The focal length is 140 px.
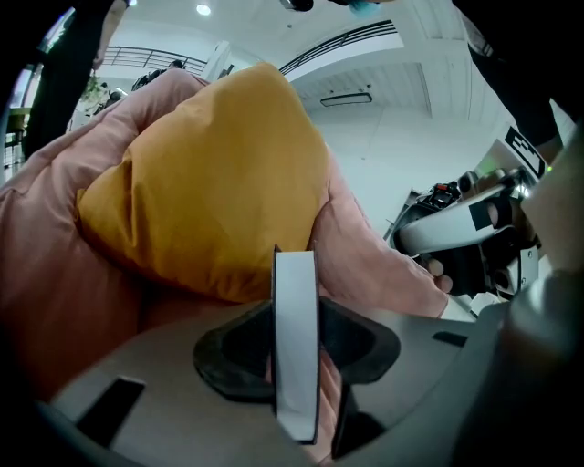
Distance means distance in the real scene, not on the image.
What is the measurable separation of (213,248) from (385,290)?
30.4 centimetres

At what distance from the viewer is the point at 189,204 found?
109 mm

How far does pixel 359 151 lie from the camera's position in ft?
7.733

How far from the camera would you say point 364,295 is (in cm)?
25.8

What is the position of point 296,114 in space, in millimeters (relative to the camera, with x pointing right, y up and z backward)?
(5, 233, -219)

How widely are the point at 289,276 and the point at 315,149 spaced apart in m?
0.313

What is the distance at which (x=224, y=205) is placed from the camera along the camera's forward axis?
137 mm

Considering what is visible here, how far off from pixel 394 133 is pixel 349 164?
1.038 meters

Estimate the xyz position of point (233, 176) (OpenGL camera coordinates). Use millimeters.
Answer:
(-67, 64, -140)

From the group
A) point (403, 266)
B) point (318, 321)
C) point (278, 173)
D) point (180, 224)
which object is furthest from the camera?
point (403, 266)

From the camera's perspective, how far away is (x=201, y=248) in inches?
4.94

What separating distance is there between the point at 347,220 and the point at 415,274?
20.7cm

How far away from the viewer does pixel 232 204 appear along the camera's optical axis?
14.5 centimetres

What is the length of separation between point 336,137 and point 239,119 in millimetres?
3481

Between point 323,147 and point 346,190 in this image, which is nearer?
point 323,147

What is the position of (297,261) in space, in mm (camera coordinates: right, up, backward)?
(3, -19, -97)

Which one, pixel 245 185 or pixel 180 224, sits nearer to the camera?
pixel 180 224

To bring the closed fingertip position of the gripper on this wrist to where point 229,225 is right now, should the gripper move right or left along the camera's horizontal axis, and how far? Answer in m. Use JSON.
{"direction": "left", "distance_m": 0.079}

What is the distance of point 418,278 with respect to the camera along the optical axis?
209mm

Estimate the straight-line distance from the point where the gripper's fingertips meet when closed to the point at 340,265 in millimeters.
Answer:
223

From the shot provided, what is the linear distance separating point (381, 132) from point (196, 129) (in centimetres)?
314.3

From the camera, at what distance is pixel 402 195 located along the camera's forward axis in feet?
5.914

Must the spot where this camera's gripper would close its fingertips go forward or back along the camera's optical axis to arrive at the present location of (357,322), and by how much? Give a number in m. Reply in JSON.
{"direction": "back", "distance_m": 0.051}

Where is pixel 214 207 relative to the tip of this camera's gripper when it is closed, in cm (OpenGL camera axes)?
(-8.8, 8.1, -1.9)

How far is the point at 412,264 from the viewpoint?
9.17 inches

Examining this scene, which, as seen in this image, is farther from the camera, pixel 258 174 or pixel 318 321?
pixel 258 174

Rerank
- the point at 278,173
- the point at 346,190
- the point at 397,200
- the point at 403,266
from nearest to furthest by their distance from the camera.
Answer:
the point at 278,173
the point at 403,266
the point at 346,190
the point at 397,200
